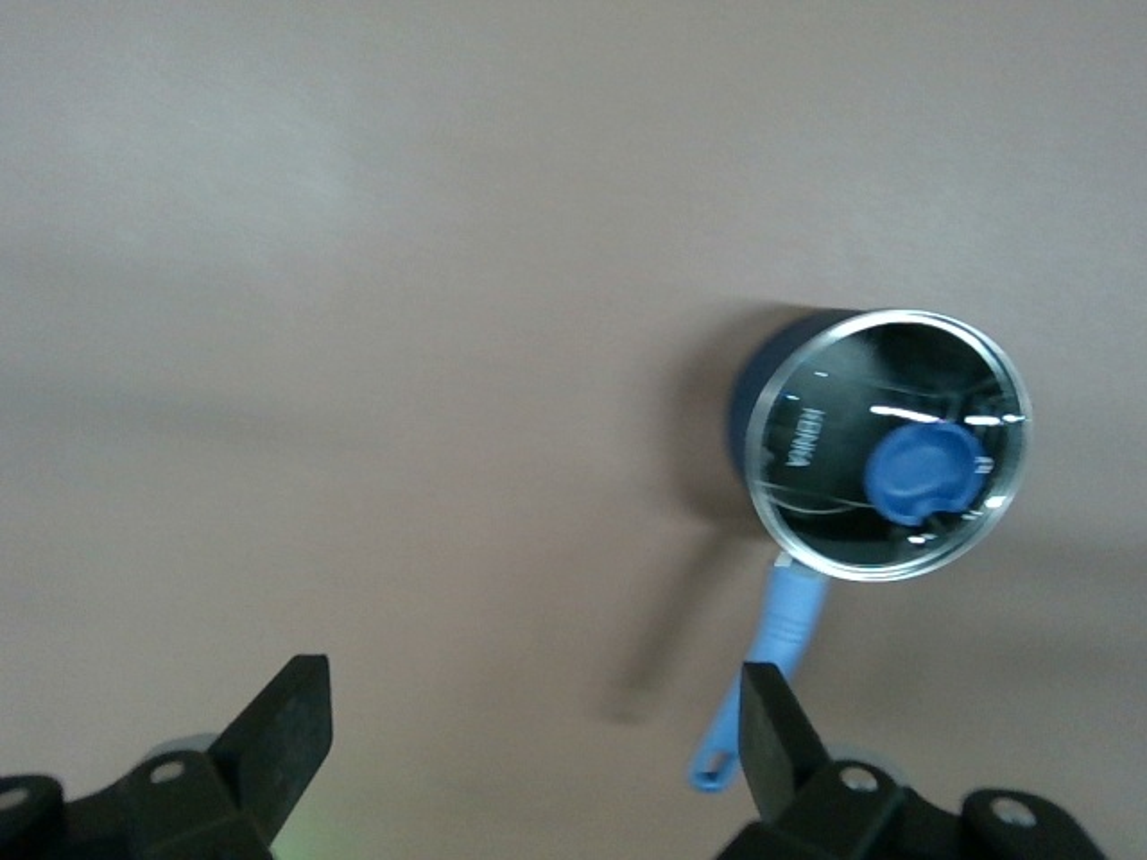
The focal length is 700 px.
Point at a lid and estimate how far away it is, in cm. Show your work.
Location: (879, 484)
Edge pixels: (753, 412), (1018, 478)
Size in the image = √((1018 - 753)² + (478 - 412)²) = 273 px
True size ≈ 16.9 cm
Depth = focal length × true size / size in the image = 700 × 16.9 / 273 = 43.3 cm
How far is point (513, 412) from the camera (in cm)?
49.7
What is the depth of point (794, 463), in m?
0.462
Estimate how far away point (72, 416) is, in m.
0.486
